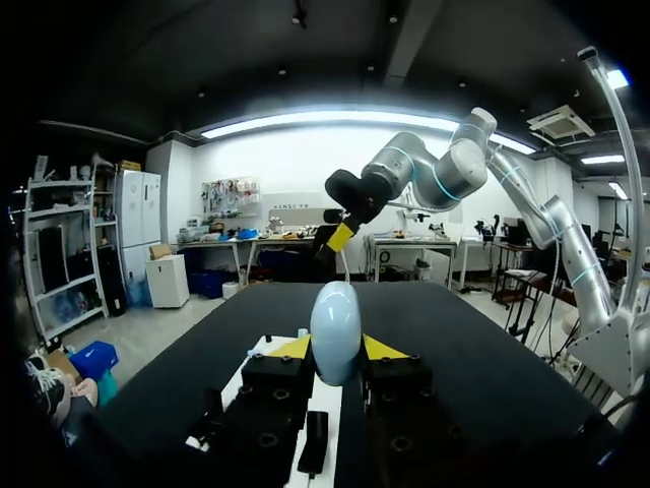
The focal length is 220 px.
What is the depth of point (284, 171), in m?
3.051
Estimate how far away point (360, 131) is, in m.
2.935
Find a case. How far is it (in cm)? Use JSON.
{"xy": [334, 330], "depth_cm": 9.1}
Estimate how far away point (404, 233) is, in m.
2.730
